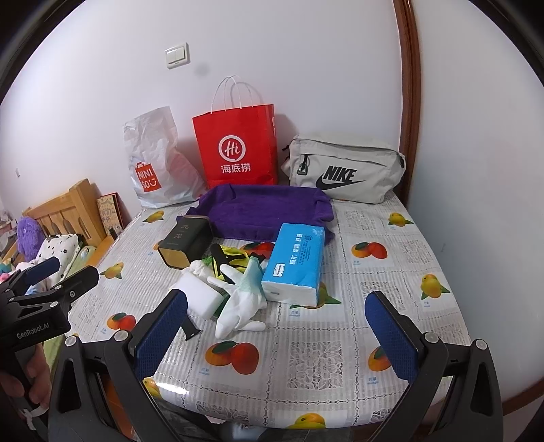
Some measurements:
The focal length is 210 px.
Does the grey Nike pouch lie within pixel columns 0 to width / 2?
No
If both were moved onto an empty tray, which would take up less of its surface, the white plastic bag seen at [165, 178] or the blue tissue pack?
The blue tissue pack
Which would a lidar pulse from the camera bounce back from later: the grey Nike pouch or the blue tissue pack?
The grey Nike pouch
Judging sizes from this photo as if everything were the same distance away, would you overestimate or underestimate the size of the glove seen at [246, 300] relative to the grey Nike pouch?
Overestimate
